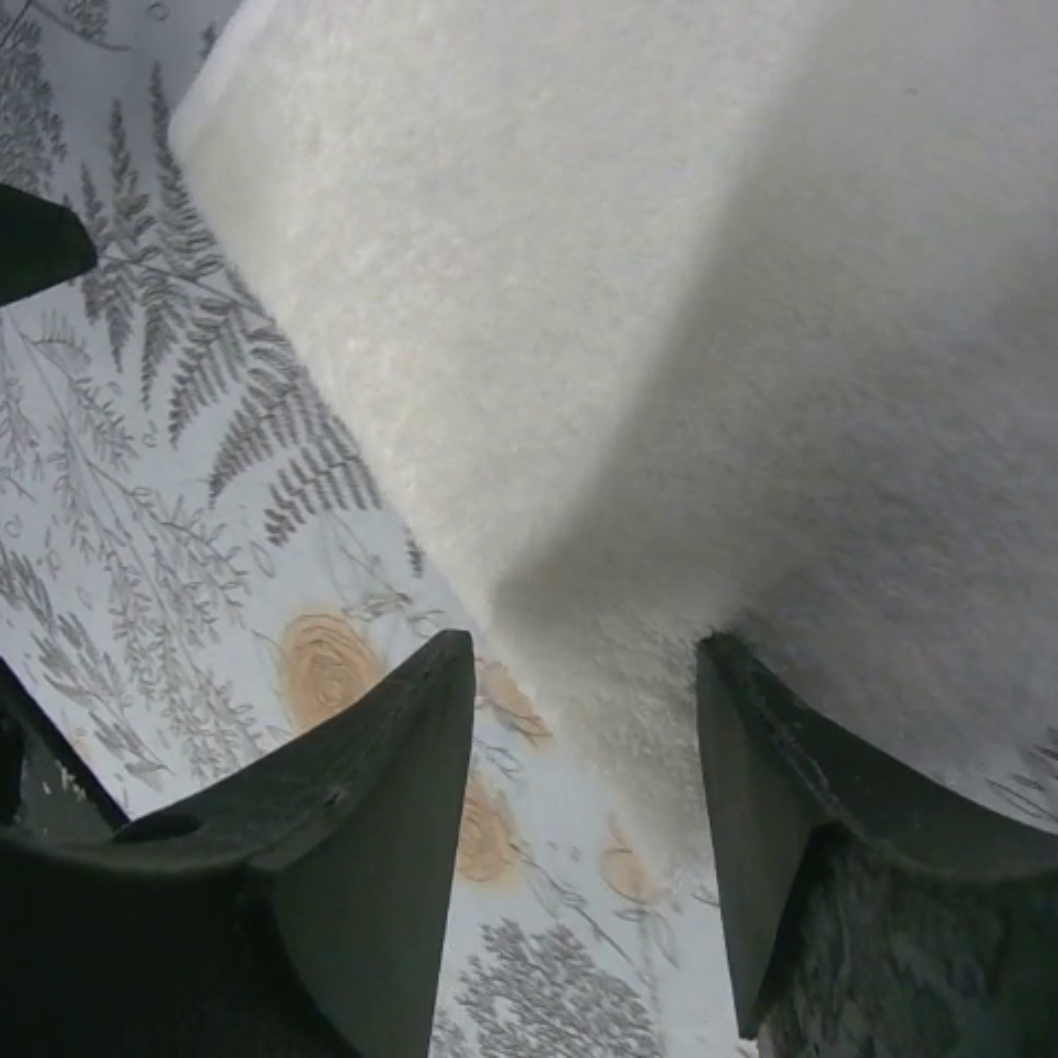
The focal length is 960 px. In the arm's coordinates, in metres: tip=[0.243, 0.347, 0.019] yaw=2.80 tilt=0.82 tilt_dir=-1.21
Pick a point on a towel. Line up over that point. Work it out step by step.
Towel: at (920, 340)
Going straight down, the gripper lands at: (628, 625)
Gap right in the image ~ 0.044 m
Gap up in the image ~ 0.049 m
Image right, in the arm's axes = (cos(yaw), sin(yaw)) = (cos(2.80), sin(2.80)) = (-0.942, 0.335)
Image up, in the arm's axes = (-sin(yaw), cos(yaw)) = (-0.335, -0.942)
Move = gap right * image right + gap up * image up = 0.044 * (-0.942, 0.335) + 0.049 * (-0.335, -0.942) = (-0.058, -0.031) m
Target = tip + move = (0.243, 0.347) + (-0.058, -0.031) = (0.185, 0.316) m
Length of the move = sqrt((-0.058)**2 + (-0.031)**2) = 0.066 m
Lined up before the move (within 0.02 m)? 0.066 >= 0.02, so no
